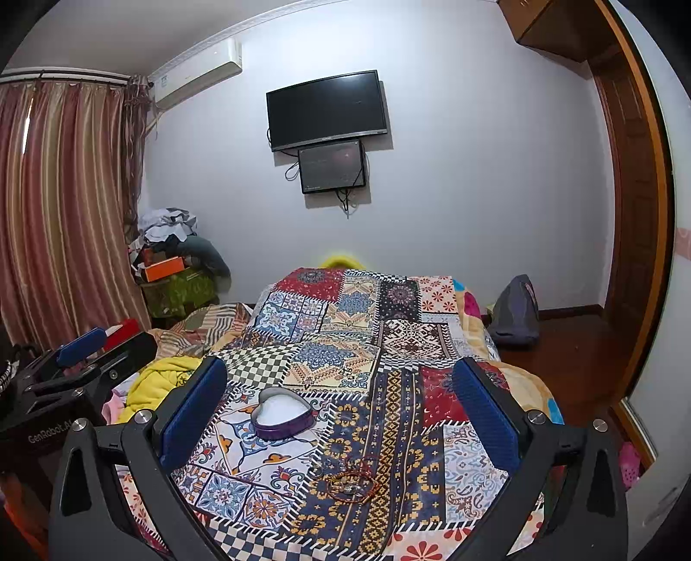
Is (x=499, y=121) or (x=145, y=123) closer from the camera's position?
(x=499, y=121)

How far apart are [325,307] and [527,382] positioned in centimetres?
67.6

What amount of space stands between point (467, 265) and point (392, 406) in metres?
1.416

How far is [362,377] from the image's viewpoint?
1.526ft

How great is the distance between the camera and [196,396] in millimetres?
83

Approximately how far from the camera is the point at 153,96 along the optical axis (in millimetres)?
1543

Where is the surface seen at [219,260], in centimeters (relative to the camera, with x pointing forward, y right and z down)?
(181.6, -86.1, -18.8)

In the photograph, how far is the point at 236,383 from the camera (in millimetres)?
496

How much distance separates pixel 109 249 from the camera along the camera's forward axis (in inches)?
56.53

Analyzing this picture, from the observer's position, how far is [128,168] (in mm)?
1581

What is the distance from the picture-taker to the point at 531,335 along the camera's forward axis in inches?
47.58

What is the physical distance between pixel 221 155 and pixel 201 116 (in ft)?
1.414

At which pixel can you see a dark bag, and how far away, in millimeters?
(516, 313), 1304 millimeters

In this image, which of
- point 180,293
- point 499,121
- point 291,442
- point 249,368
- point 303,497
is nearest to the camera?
point 303,497

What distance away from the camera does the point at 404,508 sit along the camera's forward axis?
0.693ft

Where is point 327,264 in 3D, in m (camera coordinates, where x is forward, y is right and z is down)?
(1.768, -0.065, -0.139)

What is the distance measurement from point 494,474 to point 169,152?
2581 mm

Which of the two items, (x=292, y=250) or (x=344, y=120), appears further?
(x=292, y=250)
